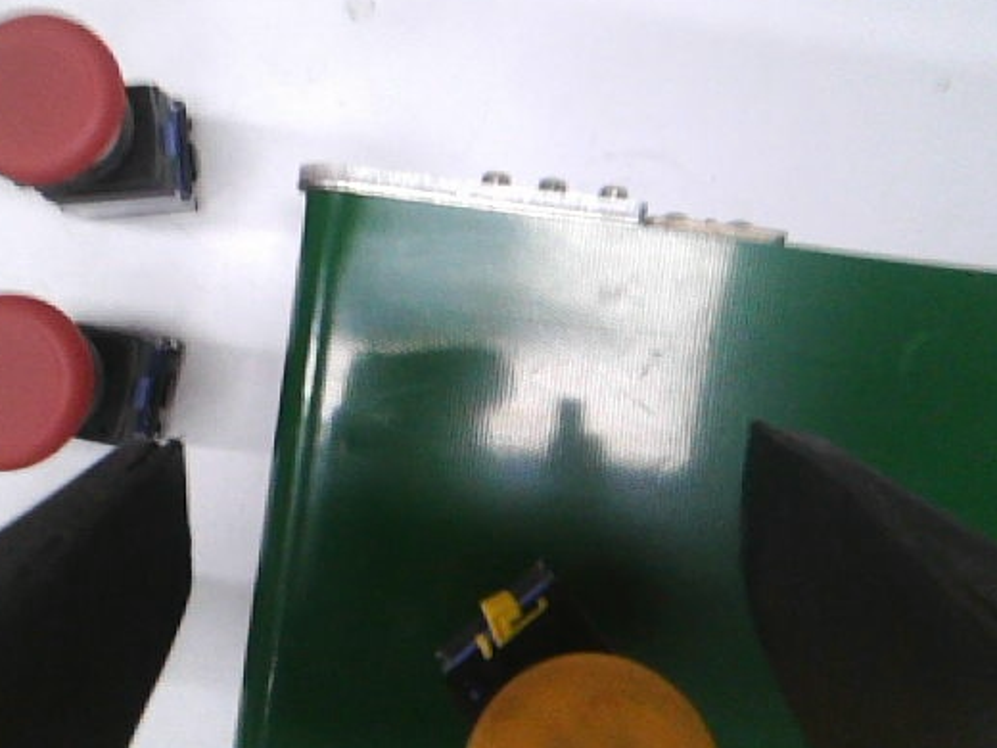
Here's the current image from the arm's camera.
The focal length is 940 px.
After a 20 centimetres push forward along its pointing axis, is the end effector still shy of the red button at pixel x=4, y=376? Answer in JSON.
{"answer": false}
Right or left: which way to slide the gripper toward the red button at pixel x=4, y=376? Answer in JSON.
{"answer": "left"}
